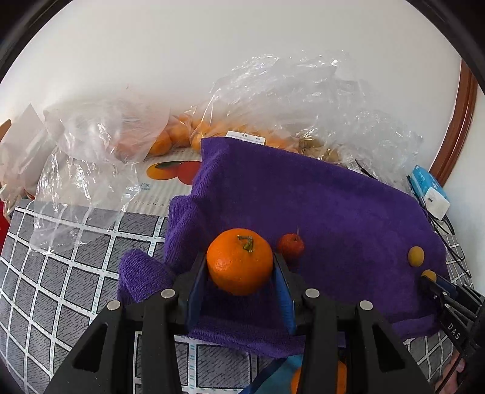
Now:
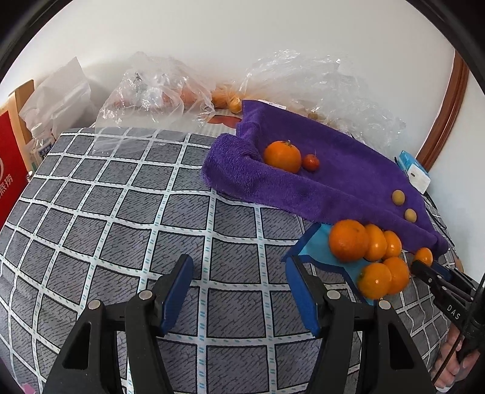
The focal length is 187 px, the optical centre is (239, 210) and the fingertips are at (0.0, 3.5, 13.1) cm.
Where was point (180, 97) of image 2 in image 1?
[117, 150]
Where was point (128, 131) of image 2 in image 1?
[62, 213]
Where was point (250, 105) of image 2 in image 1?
[210, 148]
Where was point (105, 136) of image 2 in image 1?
[44, 219]
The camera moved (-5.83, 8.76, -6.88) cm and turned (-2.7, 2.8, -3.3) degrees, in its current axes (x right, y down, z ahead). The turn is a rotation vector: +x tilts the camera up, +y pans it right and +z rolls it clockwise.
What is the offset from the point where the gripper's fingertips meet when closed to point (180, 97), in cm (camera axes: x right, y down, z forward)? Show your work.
Same point in image 1: (117, 150)
Lens distortion: too large to triangulate
Depth ≈ 23.4 cm
Right of the camera ≈ -8.9 cm
Down from the camera ≈ -17.1 cm
Offset = (right, down, depth) − fingertips = (-8.9, -17.1, 23.4) − (0.0, 3.5, 13.1) = (-8.9, -20.6, 10.3) cm
If I closed now, would that point be between the fingertips? no
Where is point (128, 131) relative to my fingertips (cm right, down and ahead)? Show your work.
Same point in image 1: (62, 213)
Lens distortion: too large to triangulate
Depth ≈ 19.4 cm
Right of the camera ≈ -14.4 cm
Down from the camera ≈ -10.1 cm
Offset = (right, down, depth) − fingertips = (-14.4, -10.1, 19.4) − (0.0, 3.5, 13.1) = (-14.4, -13.6, 6.3) cm
If I closed now, would that point be between the fingertips? no
